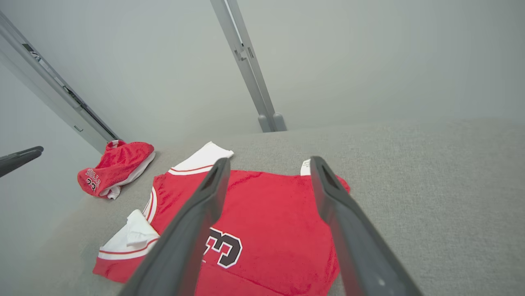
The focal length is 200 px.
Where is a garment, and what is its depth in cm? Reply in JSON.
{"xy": [126, 158], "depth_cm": 55.0}
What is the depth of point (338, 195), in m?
0.082
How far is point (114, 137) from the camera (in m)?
1.272
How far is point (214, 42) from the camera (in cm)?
69.5
